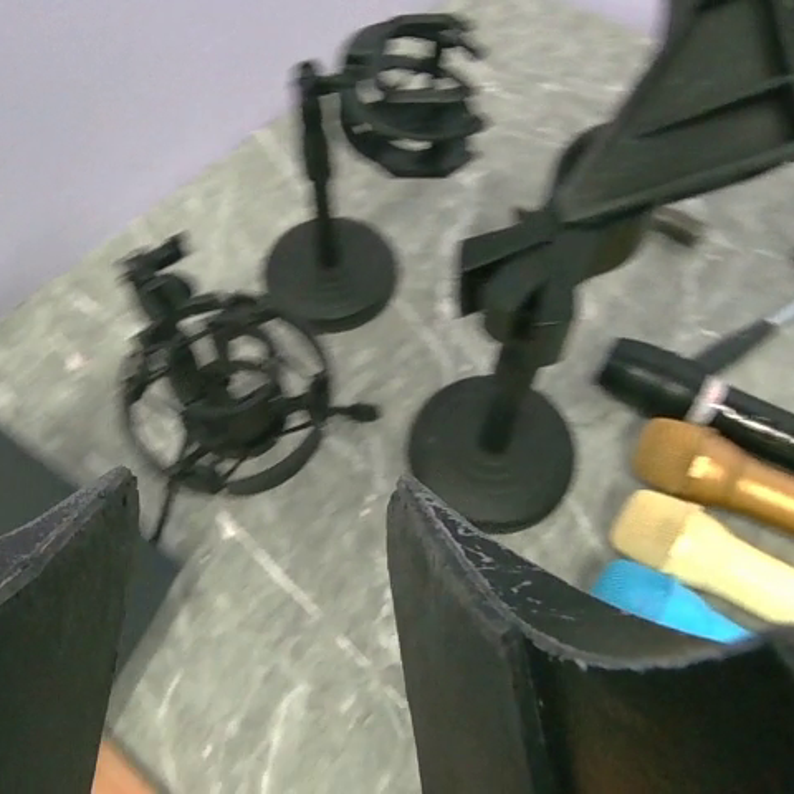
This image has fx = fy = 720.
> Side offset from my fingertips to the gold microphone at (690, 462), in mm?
239 millimeters to the right
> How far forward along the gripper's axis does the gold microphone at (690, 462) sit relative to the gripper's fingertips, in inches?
6.2 inches
